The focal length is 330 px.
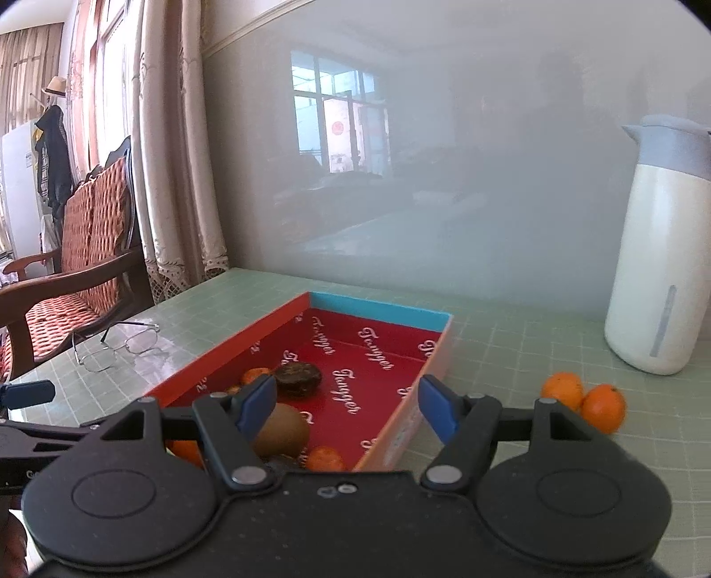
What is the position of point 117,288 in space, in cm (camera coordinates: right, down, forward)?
(-64.2, -4.1, 76.3)

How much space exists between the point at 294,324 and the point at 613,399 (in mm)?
321

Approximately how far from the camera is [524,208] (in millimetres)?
386

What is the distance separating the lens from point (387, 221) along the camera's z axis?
511 millimetres

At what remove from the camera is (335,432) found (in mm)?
251

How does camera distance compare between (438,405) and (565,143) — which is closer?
(438,405)

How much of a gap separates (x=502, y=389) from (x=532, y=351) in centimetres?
8.1

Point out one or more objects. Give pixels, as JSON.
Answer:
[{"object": "white flask", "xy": [657, 276]}]

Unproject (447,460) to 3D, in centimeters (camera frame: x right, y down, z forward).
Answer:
(2.1, 3.3, 6.1)

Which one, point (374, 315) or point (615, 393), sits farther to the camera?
point (374, 315)

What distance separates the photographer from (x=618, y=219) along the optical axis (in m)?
0.311

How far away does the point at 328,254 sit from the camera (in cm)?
60.1

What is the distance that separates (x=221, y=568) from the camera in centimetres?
3.3

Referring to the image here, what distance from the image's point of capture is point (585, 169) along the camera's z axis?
31.7 cm

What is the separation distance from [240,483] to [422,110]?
0.490 m

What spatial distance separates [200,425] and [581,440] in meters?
0.098

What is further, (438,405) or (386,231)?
(386,231)

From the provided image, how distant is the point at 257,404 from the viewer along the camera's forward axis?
0.105 metres
